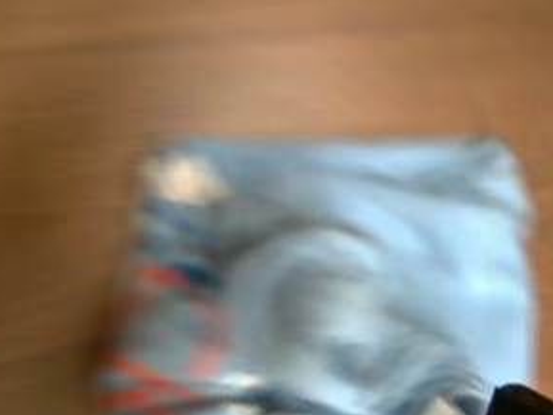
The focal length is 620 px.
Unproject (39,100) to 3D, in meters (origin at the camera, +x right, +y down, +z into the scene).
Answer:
(-0.125, -0.056, 0.312)

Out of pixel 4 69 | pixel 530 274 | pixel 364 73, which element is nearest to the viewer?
pixel 4 69

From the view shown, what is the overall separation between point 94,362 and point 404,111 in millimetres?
216

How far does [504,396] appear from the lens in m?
0.10

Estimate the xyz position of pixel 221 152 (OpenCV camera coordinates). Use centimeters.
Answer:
(-3.1, -3.0, 33.3)

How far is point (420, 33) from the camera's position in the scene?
350 mm

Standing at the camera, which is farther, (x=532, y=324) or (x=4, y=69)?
(x=532, y=324)

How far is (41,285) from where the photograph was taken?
0.32 m

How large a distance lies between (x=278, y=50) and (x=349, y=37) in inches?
1.56

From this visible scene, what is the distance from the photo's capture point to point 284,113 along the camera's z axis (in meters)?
0.34

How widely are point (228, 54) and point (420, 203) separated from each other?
5.24 inches

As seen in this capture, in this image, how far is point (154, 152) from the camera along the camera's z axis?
12.82 inches

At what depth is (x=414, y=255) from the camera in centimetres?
35.6

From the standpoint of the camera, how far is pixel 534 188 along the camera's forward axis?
36.9 centimetres

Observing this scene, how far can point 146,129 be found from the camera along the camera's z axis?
0.32m

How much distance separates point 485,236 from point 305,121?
120 millimetres

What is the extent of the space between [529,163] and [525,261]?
5.5cm

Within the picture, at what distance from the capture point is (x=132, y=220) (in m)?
0.33

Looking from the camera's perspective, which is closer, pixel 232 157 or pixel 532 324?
pixel 232 157

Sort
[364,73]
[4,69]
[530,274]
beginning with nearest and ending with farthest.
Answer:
[4,69] → [364,73] → [530,274]

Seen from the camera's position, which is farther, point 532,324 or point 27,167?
point 532,324

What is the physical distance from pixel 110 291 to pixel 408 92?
0.20m

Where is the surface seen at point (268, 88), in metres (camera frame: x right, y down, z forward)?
(-0.005, -0.064, 0.336)
